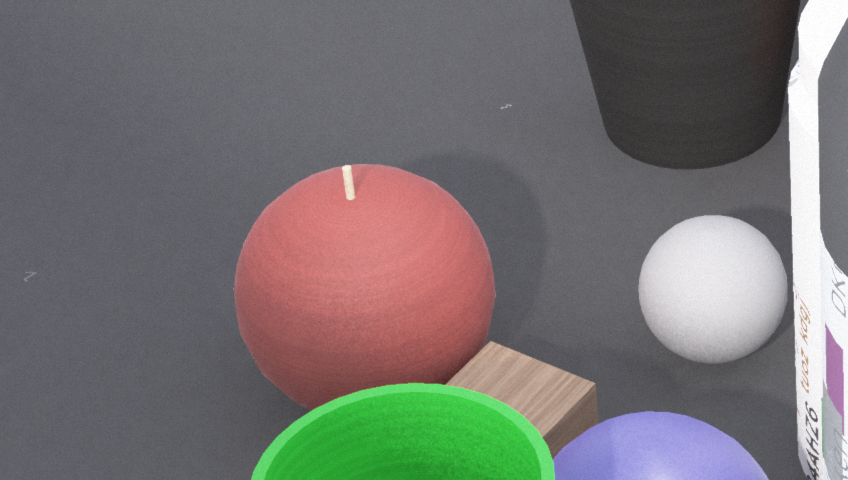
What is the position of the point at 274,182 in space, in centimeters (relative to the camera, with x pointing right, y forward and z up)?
(-4.8, 92.7, 1.9)

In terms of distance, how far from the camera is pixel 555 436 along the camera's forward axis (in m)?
0.785

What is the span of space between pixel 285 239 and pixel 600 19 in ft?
0.457

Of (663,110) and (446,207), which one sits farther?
(663,110)

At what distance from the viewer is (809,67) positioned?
0.703m

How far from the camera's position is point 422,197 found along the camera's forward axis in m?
0.807

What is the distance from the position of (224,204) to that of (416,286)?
0.147m

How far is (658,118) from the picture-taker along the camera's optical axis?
35.31 inches

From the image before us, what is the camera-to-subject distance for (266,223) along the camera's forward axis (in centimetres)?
80.9

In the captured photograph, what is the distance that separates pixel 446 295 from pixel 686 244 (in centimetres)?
7.2

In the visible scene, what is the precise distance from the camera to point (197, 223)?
91.4cm

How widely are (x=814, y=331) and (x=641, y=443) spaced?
0.208ft

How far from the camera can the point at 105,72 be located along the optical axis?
38.85 inches

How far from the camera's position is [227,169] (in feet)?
3.069

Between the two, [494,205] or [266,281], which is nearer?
[266,281]

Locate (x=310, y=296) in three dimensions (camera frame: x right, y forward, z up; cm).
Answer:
(-3.1, 79.0, -1.6)

